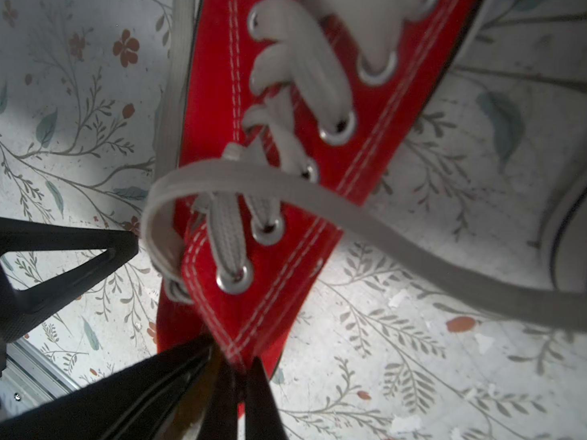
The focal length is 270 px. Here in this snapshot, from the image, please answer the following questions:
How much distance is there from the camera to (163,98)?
133 millimetres

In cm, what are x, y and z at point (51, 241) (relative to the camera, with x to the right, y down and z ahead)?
(-11.8, 1.0, 11.3)

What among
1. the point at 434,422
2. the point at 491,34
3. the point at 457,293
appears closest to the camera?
the point at 491,34

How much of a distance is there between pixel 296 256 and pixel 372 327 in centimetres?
8.4

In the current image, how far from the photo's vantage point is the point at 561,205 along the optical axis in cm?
11.5

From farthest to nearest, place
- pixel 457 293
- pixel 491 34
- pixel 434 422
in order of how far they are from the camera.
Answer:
pixel 434 422 → pixel 457 293 → pixel 491 34

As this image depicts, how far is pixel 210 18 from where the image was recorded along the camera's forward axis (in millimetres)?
90

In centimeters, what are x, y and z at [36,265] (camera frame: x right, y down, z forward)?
(-21.4, 3.5, 19.1)

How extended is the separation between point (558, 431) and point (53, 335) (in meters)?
0.335

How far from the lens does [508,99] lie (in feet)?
0.359

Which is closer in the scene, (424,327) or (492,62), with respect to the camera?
(492,62)

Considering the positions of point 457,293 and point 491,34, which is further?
point 457,293

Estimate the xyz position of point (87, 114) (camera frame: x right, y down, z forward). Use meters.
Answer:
(-0.125, -0.060, 0.145)

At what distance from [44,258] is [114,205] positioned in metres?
0.098

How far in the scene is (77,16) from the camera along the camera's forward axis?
0.427 ft

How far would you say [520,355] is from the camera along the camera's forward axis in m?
0.132

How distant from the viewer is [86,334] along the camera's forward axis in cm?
19.8

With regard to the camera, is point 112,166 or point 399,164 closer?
point 399,164

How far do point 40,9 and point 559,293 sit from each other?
284 mm

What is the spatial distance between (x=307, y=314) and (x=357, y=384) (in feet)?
0.143

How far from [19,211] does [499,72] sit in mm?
300

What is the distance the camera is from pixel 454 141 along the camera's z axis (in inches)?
4.55

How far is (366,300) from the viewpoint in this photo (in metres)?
0.140
